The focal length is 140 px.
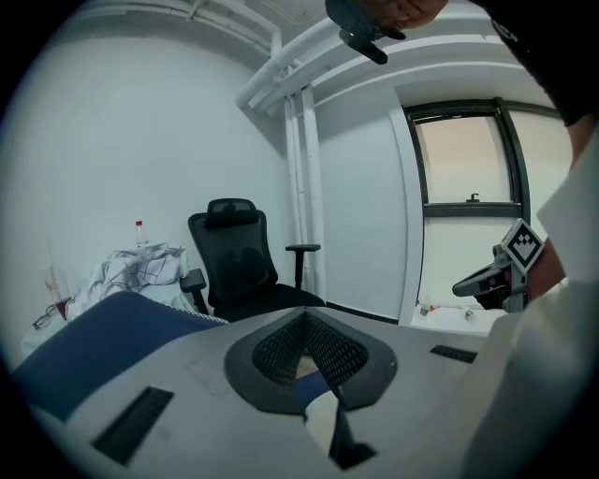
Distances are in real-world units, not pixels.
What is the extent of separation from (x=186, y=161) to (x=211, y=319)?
0.944m

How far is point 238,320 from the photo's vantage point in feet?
1.890

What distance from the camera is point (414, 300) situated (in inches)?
29.97

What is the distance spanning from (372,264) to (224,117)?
158.3cm

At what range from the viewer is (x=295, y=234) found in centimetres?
108.4

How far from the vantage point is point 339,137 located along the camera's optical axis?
92.8 cm

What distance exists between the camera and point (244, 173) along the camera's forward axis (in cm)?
100.2

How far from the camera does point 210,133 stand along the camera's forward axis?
75.5 centimetres

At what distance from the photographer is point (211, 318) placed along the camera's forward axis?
0.776 ft

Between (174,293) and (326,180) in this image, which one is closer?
(174,293)

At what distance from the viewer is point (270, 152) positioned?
1174 mm

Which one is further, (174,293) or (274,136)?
(274,136)

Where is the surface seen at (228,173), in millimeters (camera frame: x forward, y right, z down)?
(902, -519, -474)

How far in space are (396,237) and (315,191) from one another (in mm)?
607

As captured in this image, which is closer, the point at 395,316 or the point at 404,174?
the point at 404,174

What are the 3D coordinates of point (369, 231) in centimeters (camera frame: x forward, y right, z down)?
(92.5, 47.5, -5.2)

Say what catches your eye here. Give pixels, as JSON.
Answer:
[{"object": "blue chair", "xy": [102, 337]}]

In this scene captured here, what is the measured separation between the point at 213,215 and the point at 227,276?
14.32 inches
